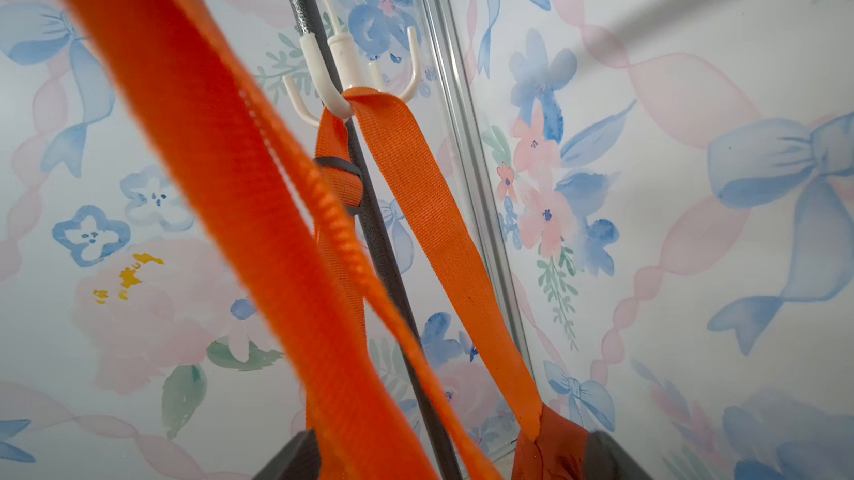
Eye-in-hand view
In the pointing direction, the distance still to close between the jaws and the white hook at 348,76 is sixteen centimetres.
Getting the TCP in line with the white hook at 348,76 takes seven centimetres left and eight centimetres up.
